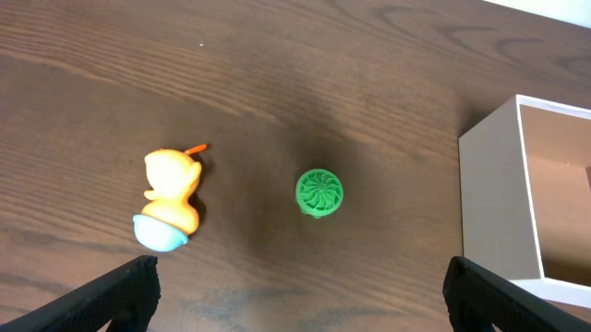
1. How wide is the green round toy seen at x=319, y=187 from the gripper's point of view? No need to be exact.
About 2 inches
